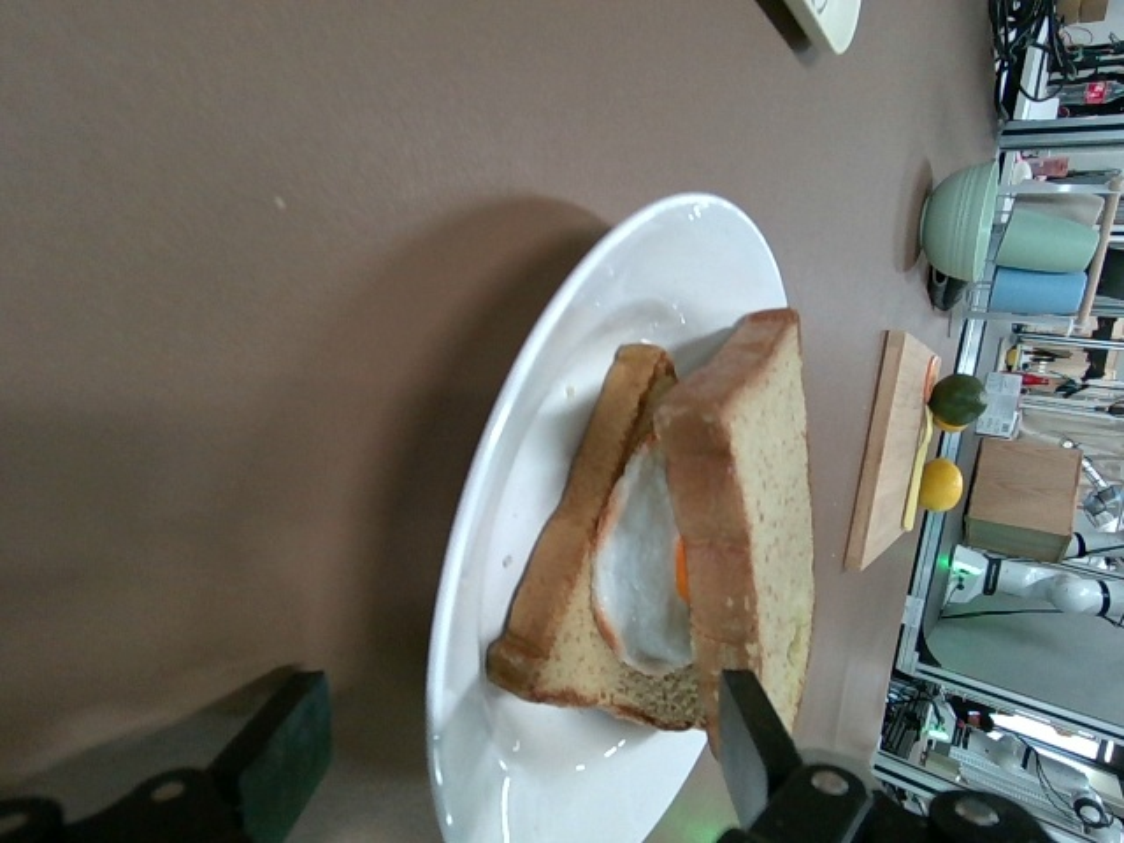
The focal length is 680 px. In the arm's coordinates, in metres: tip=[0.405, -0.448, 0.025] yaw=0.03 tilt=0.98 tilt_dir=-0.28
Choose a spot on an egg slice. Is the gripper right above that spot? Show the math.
Egg slice: at (634, 557)
Going straight down, the gripper lands at: (435, 642)
Error right in the picture ≈ 0.056 m
Error up in the picture ≈ 0.007 m
Picture right, in the arm's axes = (cos(yaw), sin(yaw)) = (cos(0.03), sin(0.03)) = (1.000, 0.030)
Picture up, in the arm's axes = (-sin(yaw), cos(yaw)) = (-0.030, 1.000)
Move = error right × picture right + error up × picture up = 0.056 × (1.000, 0.030) + 0.007 × (-0.030, 1.000) = (0.056, 0.009) m
New position = tip + move = (0.405, -0.448) + (0.056, 0.009) = (0.461, -0.439) m
Distance to move = √(0.056² + 0.009²) = 0.057 m
Lined up (within 0.02 m)? 0.057 ≥ 0.02, so no
